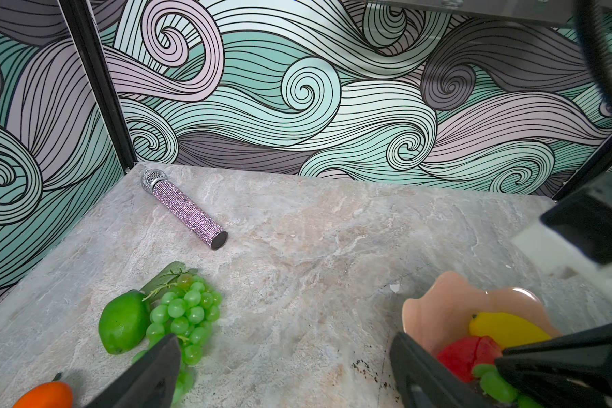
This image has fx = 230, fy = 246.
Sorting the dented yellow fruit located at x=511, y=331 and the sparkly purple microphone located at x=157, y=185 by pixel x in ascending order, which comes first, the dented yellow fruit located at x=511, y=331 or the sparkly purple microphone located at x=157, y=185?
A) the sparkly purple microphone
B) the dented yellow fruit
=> A
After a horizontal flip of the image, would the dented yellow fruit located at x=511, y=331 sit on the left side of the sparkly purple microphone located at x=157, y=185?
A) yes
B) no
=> A
